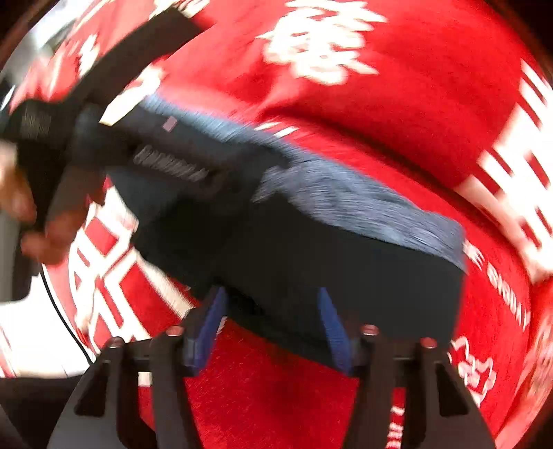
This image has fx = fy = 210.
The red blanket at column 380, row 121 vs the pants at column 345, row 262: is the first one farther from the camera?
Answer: Yes
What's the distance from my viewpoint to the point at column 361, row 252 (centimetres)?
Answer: 20.3 centimetres
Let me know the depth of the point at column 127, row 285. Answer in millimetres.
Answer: 195 millimetres
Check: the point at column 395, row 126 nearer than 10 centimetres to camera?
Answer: No
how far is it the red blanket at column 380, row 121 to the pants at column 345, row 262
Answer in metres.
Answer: 0.201 metres
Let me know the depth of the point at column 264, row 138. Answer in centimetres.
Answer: 24.7 centimetres
